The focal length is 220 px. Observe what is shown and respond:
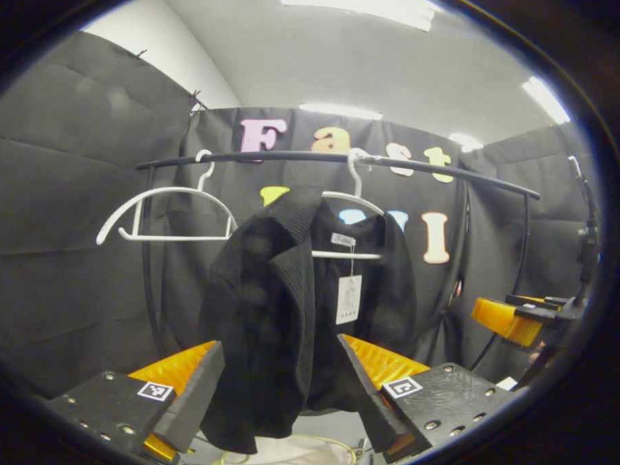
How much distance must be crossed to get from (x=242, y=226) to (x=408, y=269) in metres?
0.326

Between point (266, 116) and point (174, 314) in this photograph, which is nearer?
point (174, 314)

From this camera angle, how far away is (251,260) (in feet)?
0.741

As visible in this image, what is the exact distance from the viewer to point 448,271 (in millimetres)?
999

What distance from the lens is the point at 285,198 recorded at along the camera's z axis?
22.9 cm

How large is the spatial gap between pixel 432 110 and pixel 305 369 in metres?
3.245

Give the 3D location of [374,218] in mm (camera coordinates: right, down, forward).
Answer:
(129, -31, 419)

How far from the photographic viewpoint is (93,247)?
1.745 feet

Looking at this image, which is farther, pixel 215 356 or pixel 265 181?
pixel 265 181

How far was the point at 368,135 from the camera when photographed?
46.16 inches

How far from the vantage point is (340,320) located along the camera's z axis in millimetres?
353

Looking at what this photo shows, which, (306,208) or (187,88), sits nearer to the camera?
(306,208)

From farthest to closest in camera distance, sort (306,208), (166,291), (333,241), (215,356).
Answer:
(166,291), (333,241), (306,208), (215,356)

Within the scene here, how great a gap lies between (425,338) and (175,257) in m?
1.563

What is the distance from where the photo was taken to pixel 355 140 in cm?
118.8

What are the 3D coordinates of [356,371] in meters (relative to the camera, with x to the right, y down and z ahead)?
(0.028, 0.083, 0.092)

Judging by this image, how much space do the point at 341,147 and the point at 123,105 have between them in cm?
121.1

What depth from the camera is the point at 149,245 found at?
0.423 metres

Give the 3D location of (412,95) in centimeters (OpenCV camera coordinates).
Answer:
(135.2, -186.7, 195.7)

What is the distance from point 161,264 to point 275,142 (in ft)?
3.288

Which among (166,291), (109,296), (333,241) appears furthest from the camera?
(166,291)

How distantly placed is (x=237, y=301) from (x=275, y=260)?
0.095 meters

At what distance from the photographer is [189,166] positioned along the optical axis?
3.317 feet
